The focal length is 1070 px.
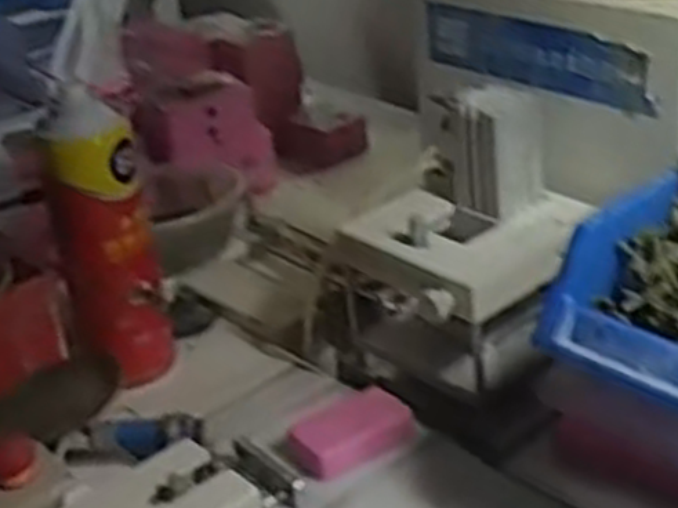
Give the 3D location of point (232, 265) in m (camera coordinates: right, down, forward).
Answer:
(-0.091, 0.009, 0.939)

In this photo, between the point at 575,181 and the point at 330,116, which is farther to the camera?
the point at 330,116

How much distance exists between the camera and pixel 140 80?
1.11 metres

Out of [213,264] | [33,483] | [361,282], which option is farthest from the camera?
[213,264]

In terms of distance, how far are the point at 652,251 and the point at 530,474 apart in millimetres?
180

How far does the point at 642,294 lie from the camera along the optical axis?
51.5cm

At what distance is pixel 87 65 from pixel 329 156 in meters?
0.35

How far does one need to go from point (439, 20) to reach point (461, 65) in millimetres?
37

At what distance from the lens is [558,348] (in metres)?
0.51

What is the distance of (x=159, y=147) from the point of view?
102.5 centimetres

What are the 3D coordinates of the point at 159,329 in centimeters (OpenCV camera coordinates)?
(-12.6, 5.3, 78.2)

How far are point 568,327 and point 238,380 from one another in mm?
345

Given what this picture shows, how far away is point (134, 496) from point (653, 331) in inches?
11.44

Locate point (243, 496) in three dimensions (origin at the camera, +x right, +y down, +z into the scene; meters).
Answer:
(-0.050, 0.129, 0.591)

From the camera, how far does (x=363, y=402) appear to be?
68.2 cm

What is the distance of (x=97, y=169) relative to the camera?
0.71 metres

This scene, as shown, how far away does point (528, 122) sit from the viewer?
0.68 m

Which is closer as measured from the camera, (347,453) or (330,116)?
(347,453)

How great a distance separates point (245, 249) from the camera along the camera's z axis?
0.94 metres

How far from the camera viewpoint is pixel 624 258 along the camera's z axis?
52.6 centimetres

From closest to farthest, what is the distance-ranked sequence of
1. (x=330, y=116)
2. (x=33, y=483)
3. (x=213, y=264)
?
1. (x=33, y=483)
2. (x=213, y=264)
3. (x=330, y=116)

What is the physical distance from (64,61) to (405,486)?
79.3cm

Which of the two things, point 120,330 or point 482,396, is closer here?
point 482,396
